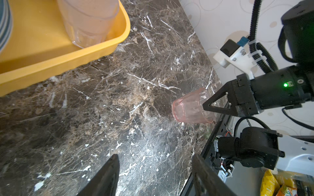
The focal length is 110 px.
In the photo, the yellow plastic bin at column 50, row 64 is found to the left of the gripper.
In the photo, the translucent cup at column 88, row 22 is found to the left of the gripper.
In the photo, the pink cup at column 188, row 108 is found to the right of the gripper.
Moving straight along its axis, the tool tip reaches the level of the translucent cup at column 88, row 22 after 0.13m.
